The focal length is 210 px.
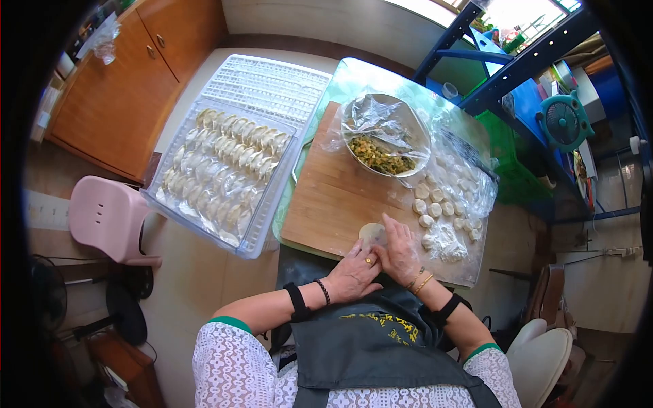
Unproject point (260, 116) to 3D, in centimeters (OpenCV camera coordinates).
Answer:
(-23.6, -29.3, 55.2)

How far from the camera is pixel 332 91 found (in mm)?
500

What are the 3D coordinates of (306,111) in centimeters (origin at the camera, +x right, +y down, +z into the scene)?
(-9.9, -31.9, 59.0)

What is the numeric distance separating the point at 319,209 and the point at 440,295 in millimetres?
297

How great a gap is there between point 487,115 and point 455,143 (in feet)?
2.028

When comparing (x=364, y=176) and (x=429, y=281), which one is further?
(x=364, y=176)

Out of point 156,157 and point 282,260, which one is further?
point 156,157

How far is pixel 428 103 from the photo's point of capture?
55.6 centimetres

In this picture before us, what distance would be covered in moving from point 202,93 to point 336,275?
0.732 meters

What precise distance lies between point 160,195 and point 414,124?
72.1 centimetres

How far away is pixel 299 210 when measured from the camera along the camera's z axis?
42.9 cm

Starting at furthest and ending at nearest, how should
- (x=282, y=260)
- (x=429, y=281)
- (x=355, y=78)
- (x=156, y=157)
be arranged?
1. (x=156, y=157)
2. (x=355, y=78)
3. (x=282, y=260)
4. (x=429, y=281)

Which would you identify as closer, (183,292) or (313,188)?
(313,188)

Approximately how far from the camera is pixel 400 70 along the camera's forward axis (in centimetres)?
107.6

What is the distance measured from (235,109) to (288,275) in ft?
1.720

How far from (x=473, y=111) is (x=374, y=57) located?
923 millimetres

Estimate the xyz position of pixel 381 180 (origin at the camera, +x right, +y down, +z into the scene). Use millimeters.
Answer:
(99, -75, 468)

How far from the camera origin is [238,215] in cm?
49.6

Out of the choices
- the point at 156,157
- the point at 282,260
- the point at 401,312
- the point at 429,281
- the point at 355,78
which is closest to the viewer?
the point at 429,281

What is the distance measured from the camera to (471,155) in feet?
1.783

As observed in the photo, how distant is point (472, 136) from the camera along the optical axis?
0.570 m

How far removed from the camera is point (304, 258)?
1.492 ft

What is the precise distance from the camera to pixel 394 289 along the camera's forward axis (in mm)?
487
